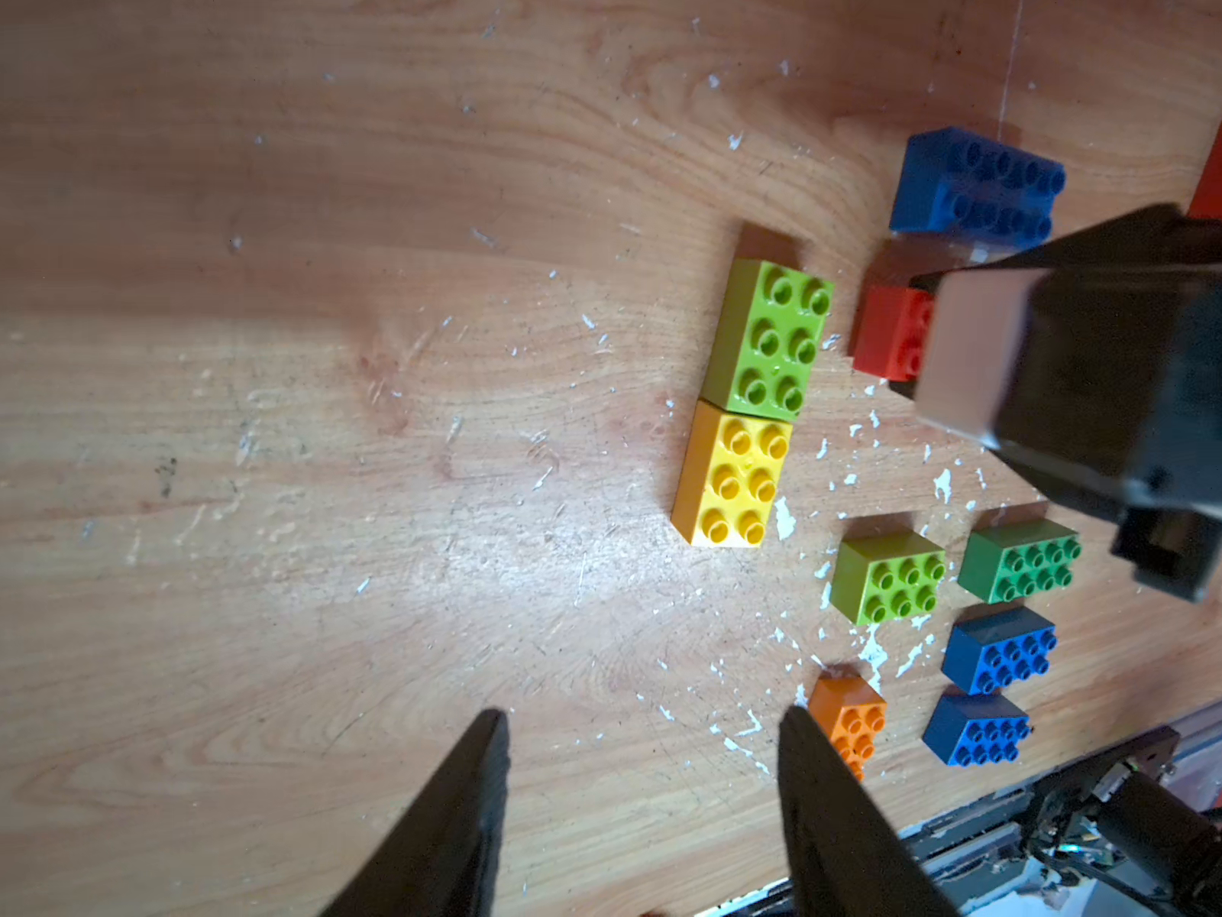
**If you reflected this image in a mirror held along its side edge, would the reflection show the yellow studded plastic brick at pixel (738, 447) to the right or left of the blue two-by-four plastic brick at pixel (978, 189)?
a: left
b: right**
b

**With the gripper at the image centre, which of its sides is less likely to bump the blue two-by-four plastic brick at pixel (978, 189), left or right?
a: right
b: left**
b

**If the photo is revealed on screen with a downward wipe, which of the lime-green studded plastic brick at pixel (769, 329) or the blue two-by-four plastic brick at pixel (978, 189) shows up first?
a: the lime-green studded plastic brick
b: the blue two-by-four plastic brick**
b

